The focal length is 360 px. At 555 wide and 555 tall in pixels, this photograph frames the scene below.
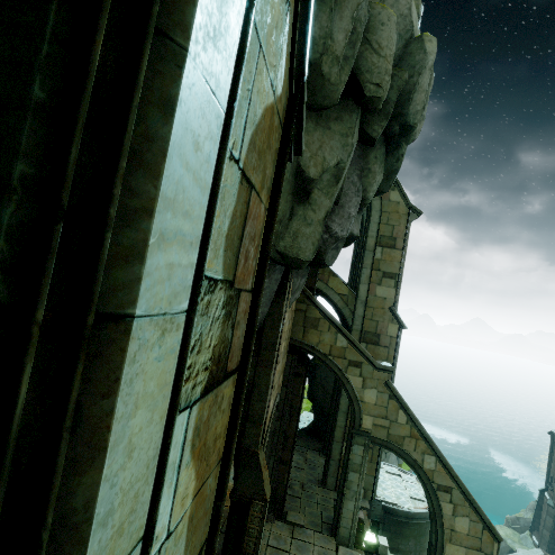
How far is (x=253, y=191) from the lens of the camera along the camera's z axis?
238cm

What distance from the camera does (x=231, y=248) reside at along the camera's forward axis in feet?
6.92

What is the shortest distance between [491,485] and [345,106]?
95810 mm

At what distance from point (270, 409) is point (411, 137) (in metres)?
11.5

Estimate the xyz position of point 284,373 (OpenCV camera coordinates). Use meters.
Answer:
(0.31, 4.29, 16.11)

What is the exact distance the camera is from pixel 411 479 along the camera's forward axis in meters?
23.0

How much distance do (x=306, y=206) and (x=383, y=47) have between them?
5218 millimetres

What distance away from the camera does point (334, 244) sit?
13.0m

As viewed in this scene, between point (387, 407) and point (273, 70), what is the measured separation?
15.5 m

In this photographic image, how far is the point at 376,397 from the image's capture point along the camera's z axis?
50.9 feet

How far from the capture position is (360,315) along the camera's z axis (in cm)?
1988

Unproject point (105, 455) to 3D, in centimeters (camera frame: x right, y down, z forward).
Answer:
(-47, 49, 97)

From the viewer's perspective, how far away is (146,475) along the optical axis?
126cm

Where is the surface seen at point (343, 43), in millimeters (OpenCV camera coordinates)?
(1769, -6329, 9737)

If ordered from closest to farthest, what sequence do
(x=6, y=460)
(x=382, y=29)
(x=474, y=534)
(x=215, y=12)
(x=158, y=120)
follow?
(x=6, y=460), (x=158, y=120), (x=215, y=12), (x=382, y=29), (x=474, y=534)

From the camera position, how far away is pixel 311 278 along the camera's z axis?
1648 centimetres

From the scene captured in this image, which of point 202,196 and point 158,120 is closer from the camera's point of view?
point 158,120

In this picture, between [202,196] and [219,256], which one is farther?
[219,256]

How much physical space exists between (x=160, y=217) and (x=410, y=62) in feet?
50.1

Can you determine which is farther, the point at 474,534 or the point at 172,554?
the point at 474,534

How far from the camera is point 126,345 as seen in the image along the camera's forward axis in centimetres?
98

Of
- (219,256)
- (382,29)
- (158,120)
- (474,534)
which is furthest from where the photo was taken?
(474,534)

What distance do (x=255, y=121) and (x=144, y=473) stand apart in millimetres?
1880
